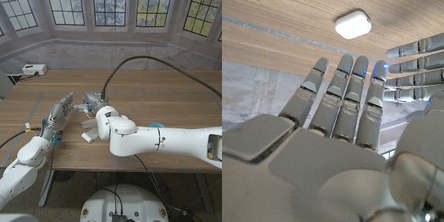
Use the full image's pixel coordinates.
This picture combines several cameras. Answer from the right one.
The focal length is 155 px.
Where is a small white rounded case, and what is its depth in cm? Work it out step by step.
Position in the image: (353, 23)
Edge pixels: (335, 31), (369, 17)
Size in pixels = √((369 - 335)² + (31 - 17)²) = 37 px
Physical size ≈ 6.1 cm
Distance = focal length · physical size / size in pixels = 155 · 6.1 / 37 = 25.6 cm
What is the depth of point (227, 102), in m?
0.478
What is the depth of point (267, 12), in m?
0.262
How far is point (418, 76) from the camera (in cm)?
22.1
